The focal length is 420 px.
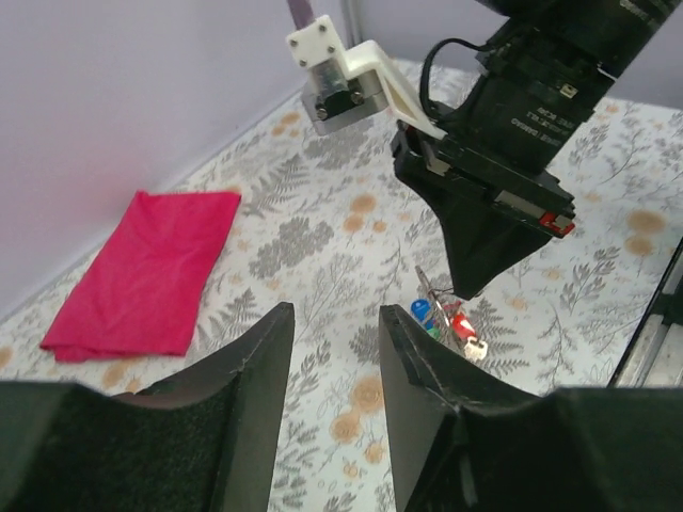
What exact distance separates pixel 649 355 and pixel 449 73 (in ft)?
1.987

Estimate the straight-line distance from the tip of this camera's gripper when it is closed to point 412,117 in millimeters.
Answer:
113

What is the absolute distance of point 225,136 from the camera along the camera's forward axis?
0.814m

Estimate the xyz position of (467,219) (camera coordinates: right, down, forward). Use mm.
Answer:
(74, -26, 247)

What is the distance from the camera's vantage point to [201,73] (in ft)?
2.384

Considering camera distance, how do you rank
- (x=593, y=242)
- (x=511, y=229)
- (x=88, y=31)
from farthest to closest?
(x=88, y=31) > (x=593, y=242) > (x=511, y=229)

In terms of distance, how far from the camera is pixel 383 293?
50.8 centimetres

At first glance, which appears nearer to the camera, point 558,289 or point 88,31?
point 558,289

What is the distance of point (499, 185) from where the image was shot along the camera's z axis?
20.8 centimetres

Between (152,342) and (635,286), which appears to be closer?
(635,286)

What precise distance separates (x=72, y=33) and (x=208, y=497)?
708 mm

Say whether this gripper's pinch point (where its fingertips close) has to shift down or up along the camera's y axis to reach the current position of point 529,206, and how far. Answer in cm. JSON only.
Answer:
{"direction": "up", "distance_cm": 4.8}

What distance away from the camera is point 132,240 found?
649mm

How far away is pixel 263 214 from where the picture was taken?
64.6cm

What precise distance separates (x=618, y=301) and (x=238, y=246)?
0.487 metres

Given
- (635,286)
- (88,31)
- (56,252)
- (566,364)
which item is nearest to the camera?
(566,364)

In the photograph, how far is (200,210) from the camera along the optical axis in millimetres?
655

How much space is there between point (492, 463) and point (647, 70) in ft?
2.653

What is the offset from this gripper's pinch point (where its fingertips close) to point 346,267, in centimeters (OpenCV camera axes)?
(0.6, -1.2, 39.7)

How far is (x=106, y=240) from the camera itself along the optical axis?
27.95 inches

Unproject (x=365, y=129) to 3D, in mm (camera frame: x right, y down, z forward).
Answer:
(37, -234, 731)

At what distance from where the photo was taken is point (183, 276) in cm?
56.4

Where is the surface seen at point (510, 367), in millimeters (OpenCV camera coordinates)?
(170, 107, 421)

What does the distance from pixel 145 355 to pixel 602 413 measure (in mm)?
574

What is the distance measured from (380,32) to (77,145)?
648 millimetres

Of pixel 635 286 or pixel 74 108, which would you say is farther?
pixel 74 108

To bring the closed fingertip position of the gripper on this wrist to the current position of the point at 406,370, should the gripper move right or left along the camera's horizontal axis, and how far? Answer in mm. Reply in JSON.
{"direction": "right", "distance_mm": 17}
